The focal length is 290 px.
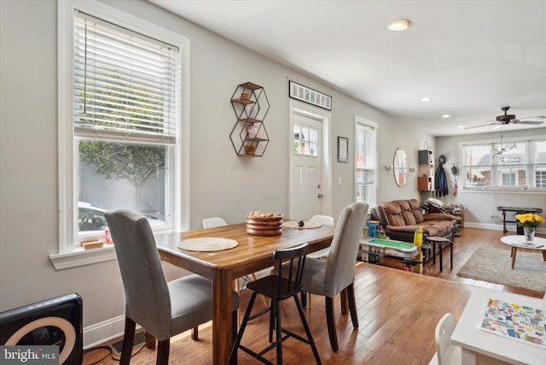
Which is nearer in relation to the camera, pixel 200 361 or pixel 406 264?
pixel 200 361

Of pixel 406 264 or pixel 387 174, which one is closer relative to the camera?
pixel 406 264

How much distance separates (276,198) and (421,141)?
5928mm

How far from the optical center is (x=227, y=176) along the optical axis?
295 cm

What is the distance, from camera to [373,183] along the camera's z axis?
5.63 metres

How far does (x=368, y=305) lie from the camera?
2709 mm

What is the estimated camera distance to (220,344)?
1386mm

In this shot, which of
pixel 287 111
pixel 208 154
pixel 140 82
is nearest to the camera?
pixel 140 82

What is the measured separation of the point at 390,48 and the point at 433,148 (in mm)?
6797

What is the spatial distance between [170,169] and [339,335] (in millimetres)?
1912

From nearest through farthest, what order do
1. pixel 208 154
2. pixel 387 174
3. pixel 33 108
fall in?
pixel 33 108 → pixel 208 154 → pixel 387 174

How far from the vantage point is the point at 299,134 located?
3.97 metres

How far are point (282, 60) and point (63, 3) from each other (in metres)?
2.16

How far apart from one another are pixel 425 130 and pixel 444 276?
4.95 m

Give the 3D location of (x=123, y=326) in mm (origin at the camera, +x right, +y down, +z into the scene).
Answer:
(-1120, 1072, 2174)

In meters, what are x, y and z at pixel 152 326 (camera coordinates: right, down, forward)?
(-0.59, 0.70, 1.41)

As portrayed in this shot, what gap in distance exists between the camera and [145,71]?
235 cm

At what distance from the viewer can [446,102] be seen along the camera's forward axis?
506 cm

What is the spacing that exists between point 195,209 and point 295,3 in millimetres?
1929

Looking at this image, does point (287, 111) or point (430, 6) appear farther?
point (287, 111)

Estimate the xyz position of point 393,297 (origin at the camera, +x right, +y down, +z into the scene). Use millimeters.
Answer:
(1207, 1143, 2906)

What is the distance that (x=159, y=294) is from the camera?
1.37 metres

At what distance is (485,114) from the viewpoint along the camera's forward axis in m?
5.89
